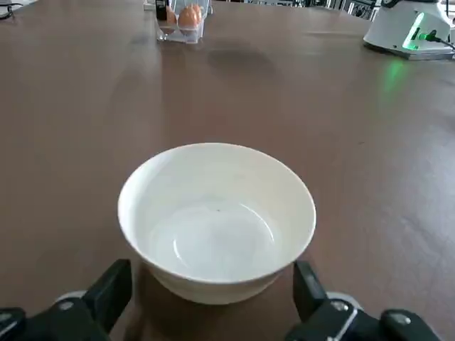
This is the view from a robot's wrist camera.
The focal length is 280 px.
Operator: Along the gripper's forward direction, how far do the fingertips have left to the white bowl located at [217, 221], in metres?
Robot: ~0.058 m
